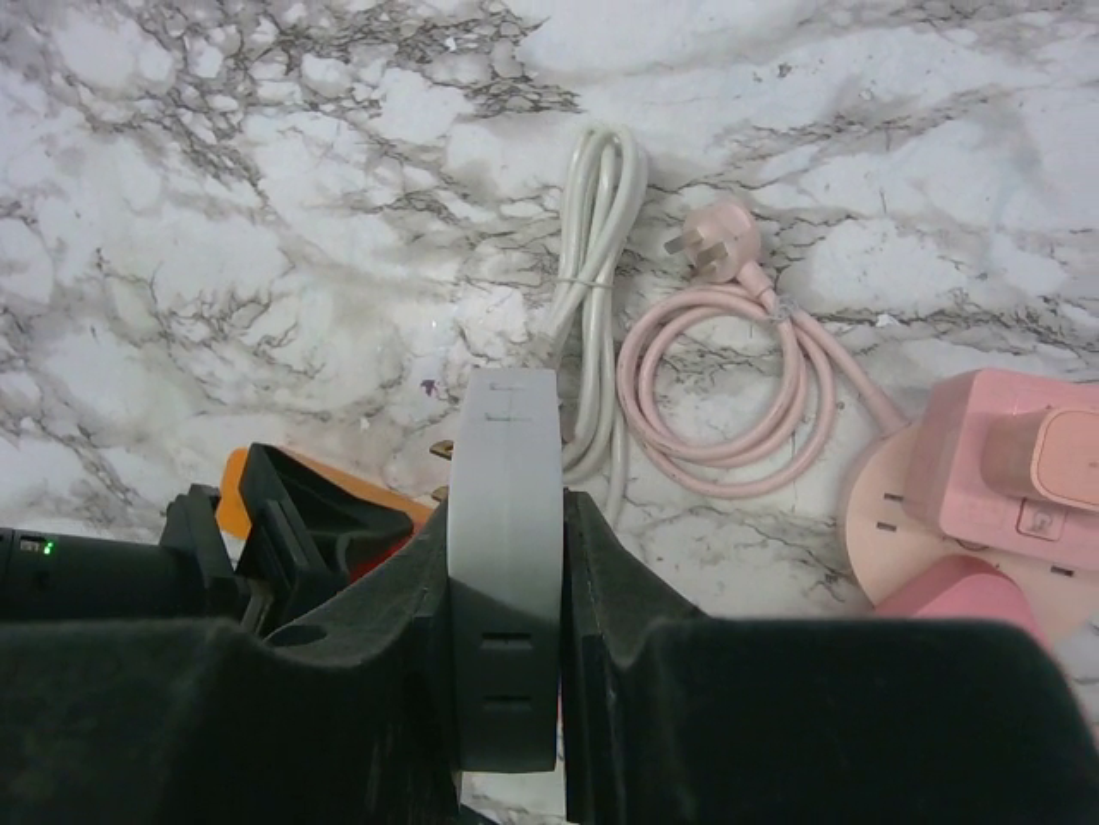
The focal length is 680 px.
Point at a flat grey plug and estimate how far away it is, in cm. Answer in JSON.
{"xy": [503, 464], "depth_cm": 9.8}
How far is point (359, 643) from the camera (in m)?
0.069
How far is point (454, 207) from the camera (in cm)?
37.9
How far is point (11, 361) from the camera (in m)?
0.472
